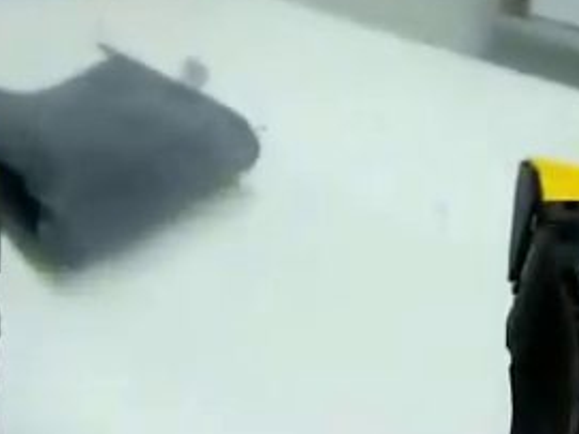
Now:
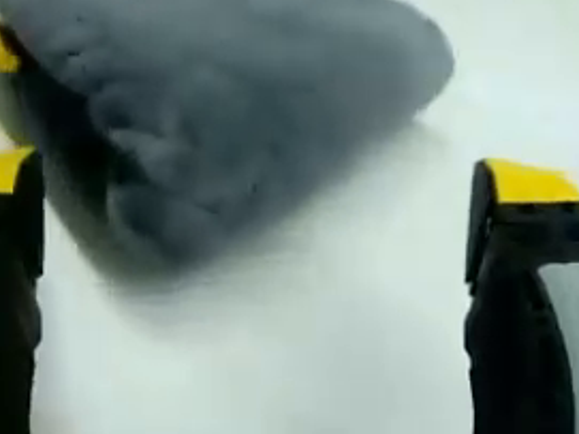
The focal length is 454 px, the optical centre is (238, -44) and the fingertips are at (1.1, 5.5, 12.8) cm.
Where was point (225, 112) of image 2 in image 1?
[97, 179]
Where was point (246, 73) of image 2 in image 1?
[110, 154]
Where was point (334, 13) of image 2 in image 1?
[171, 115]
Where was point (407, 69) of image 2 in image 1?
[212, 156]
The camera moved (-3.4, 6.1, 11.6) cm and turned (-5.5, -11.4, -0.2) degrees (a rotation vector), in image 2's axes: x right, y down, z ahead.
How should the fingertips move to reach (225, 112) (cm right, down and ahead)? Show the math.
Match in image 1: (97, 179)
Lens distortion: too large to triangulate
Depth by eye ≈ 13.4 cm
Right of the camera ≈ -0.4 cm
Down from the camera ≈ 4.8 cm
From the fingertips = (right, down, depth) - fingertips = (-0.4, 4.8, 13.4) - (1.1, 5.5, 12.8) = (-1.5, -0.7, 0.6) cm
If I closed now, would that point be between the fingertips? maybe
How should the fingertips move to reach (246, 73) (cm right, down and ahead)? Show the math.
Match in image 1: (110, 154)
Lens distortion: too large to triangulate
Depth by eye ≈ 14.8 cm
Right of the camera = (x - centre x) · depth / focal length = (246 - 238) · 14.8 / 454 = 0.3 cm
Down from the camera = (y - centre y) · depth / focal length = (73 - (-44)) · 14.8 / 454 = 3.8 cm
From the fingertips = (right, down, depth) - fingertips = (0.3, 3.8, 14.8) - (1.1, 5.5, 12.8) = (-0.8, -1.7, 2.0) cm
If I closed now, would that point be between the fingertips? no
